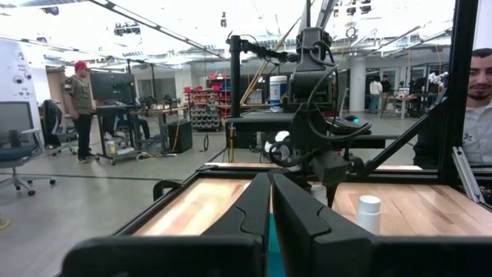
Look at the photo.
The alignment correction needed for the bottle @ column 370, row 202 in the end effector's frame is 207 millimeters to the right and 199 millimeters down.
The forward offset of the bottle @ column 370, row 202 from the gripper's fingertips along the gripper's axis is 282 millimeters.
